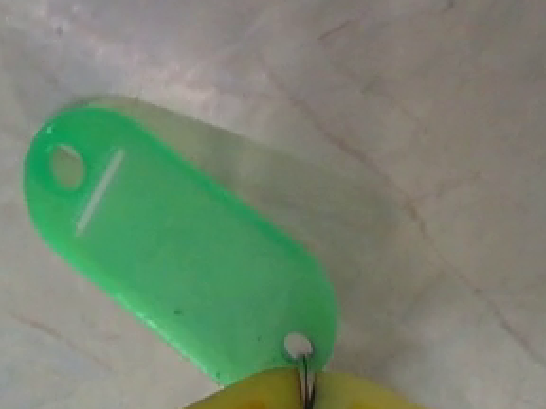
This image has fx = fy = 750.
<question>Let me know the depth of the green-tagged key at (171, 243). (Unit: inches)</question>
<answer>roughly 4.1 in</answer>
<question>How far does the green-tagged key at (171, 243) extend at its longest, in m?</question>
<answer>roughly 0.052 m</answer>
